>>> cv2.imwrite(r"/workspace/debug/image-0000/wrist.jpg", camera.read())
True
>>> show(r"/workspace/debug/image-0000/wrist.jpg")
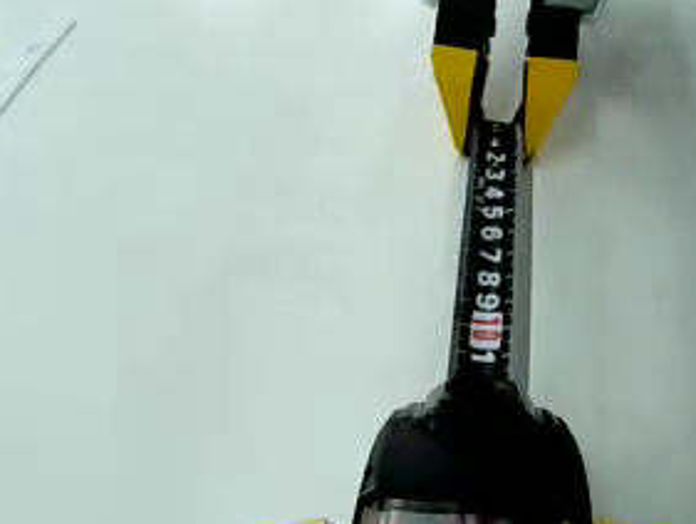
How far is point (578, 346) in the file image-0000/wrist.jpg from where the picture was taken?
0.173 meters
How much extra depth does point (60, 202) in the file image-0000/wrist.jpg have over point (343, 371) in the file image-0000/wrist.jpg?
0.098 meters
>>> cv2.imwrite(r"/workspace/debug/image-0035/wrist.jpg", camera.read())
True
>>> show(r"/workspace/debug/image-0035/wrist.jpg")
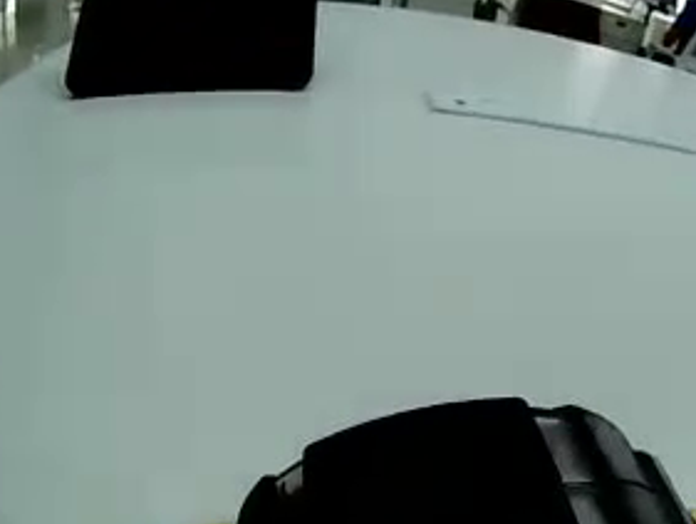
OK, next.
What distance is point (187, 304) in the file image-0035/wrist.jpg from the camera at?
0.212 meters
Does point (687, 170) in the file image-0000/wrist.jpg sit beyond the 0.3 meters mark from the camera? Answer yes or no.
no
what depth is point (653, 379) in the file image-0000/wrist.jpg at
0.159 meters
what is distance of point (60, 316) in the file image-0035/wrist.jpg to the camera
0.200 meters
